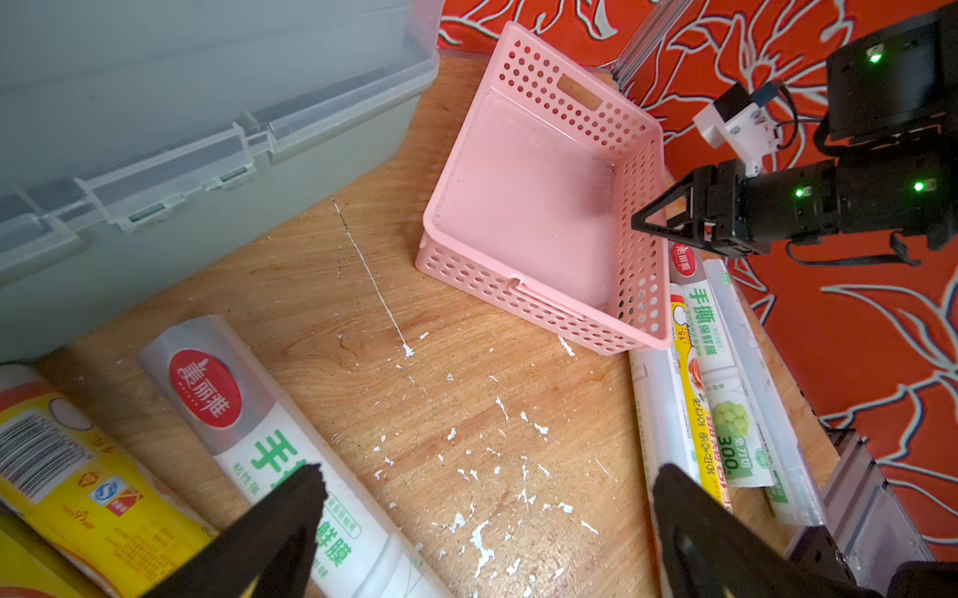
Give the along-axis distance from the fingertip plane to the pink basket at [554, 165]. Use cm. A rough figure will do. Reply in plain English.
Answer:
Along where the gripper points, the separation between its tips and the pink basket at [554, 165] is 43 cm.
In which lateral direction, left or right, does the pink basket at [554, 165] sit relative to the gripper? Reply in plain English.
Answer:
With the gripper as reference, the pink basket at [554, 165] sits to the right.
